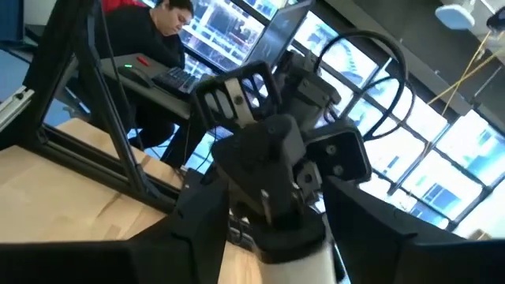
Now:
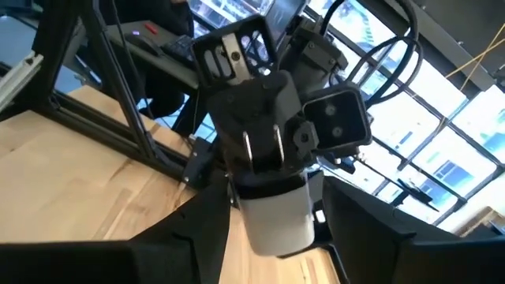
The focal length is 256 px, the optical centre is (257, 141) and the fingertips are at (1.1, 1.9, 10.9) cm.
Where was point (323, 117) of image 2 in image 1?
[323, 156]
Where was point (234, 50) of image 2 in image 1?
[237, 94]
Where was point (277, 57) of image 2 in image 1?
[278, 99]
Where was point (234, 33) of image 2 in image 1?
[237, 78]
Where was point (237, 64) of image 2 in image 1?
[239, 107]
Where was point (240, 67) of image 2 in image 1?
[243, 111]
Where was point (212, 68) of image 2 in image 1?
[213, 109]
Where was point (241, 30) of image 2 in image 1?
[244, 74]
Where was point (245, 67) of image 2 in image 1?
[248, 111]
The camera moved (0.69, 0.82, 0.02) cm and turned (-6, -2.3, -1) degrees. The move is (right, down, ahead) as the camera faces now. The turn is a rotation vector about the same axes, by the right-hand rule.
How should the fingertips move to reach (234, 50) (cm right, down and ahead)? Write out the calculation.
Match in image 1: (237, 94)
Lens distortion: small, but there's too little parallax to triangulate reliably
Depth ≈ 17.4 cm
Right of the camera = (x - centre x) * depth / focal length = (234 - 257) * 17.4 / 256 = -1.6 cm
Down from the camera = (y - centre y) * depth / focal length = (50 - 141) * 17.4 / 256 = -6.2 cm
From the fingertips = (right, down, depth) - fingertips = (-1.6, -6.2, 17.4) - (1.1, 1.9, 10.9) = (-2.7, -8.1, 6.5) cm
Would the fingertips close on that exact spot? no
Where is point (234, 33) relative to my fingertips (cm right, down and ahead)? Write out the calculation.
Match in image 1: (237, 78)
Lens distortion: small, but there's too little parallax to triangulate reliably
Depth ≈ 17.4 cm
Right of the camera = (x - centre x) * depth / focal length = (234 - 257) * 17.4 / 256 = -1.6 cm
Down from the camera = (y - centre y) * depth / focal length = (33 - 141) * 17.4 / 256 = -7.3 cm
From the fingertips = (right, down, depth) - fingertips = (-1.6, -7.3, 17.4) - (1.1, 1.9, 10.9) = (-2.7, -9.2, 6.5) cm
Would the fingertips close on that exact spot? no
